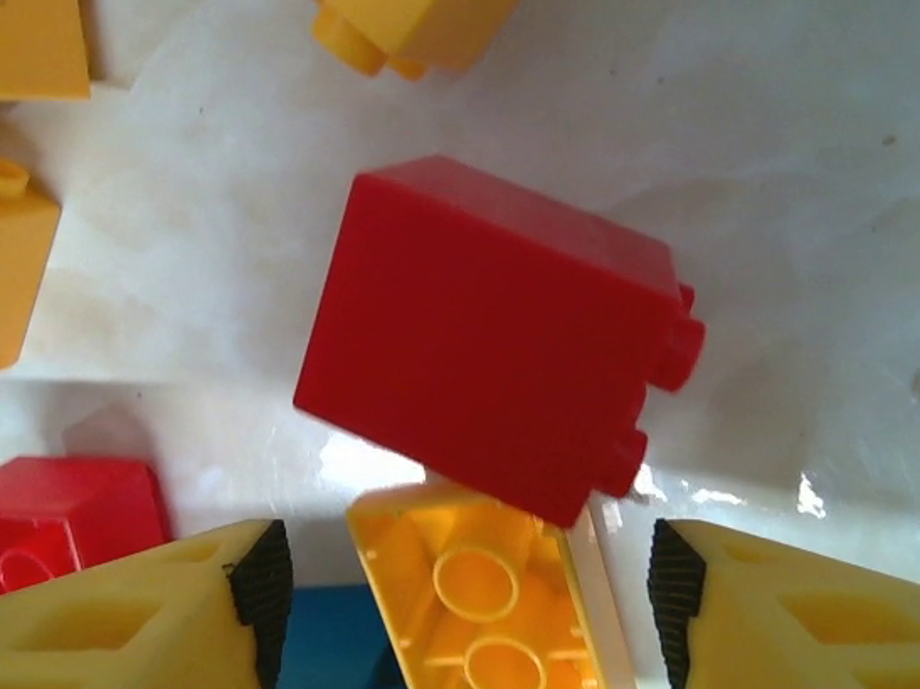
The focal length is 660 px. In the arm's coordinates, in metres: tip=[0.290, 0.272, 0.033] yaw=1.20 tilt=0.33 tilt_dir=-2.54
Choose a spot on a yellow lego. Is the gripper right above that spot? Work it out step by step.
Yellow lego: at (476, 617)
Going straight down, the gripper lands at: (474, 546)
Error right in the image ~ 0.000 m
Error up in the image ~ -0.012 m
Image right, in the arm's axes = (cos(yaw), sin(yaw)) = (cos(1.20), sin(1.20)) = (0.362, 0.932)
Image up, in the arm's axes = (-sin(yaw), cos(yaw)) = (-0.932, 0.362)
Move = error right * image right + error up * image up = 0.000 * (0.362, 0.932) + (-0.012) * (-0.932, 0.362) = (0.011, -0.004) m
New position = tip + move = (0.290, 0.272) + (0.011, -0.004) = (0.301, 0.268) m
Length of the move = sqrt(0.011**2 + (-0.004)**2) = 0.012 m
Lined up (within 0.02 m)? 0.012 < 0.02, so yes
